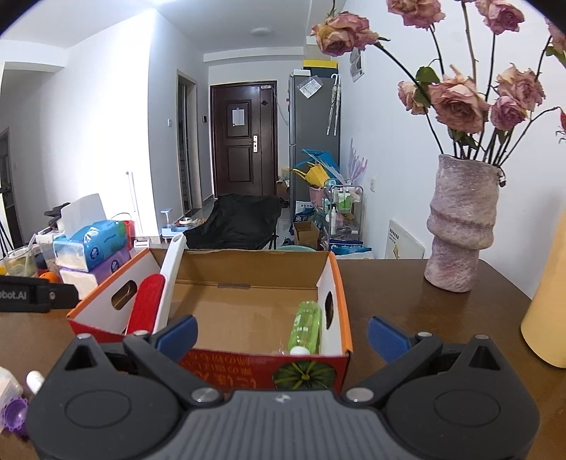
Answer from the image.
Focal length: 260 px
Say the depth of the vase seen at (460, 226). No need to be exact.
about 36 centimetres

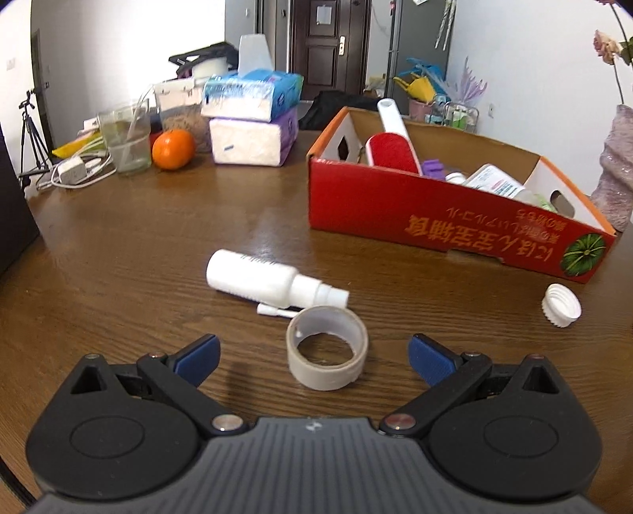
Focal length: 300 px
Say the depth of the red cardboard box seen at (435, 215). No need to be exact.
about 23 centimetres

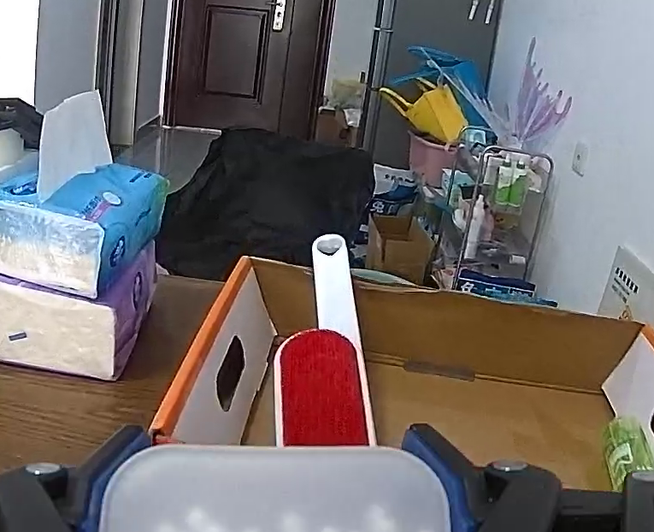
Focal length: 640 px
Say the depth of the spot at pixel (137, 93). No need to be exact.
about 385 centimetres

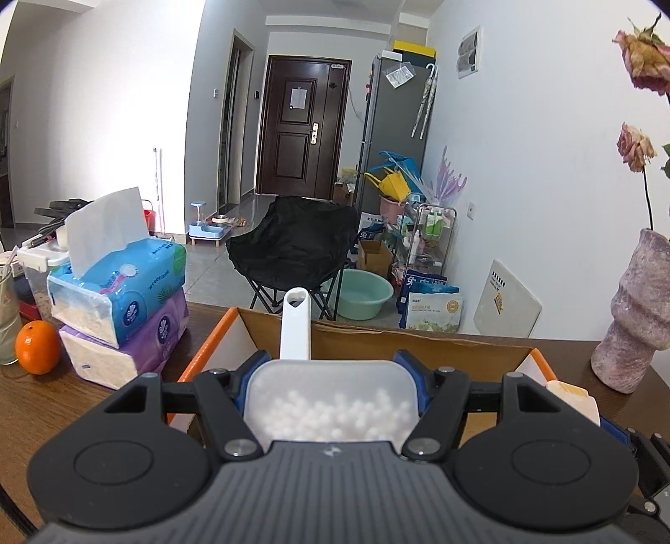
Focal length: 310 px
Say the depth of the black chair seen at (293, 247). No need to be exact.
about 155 centimetres

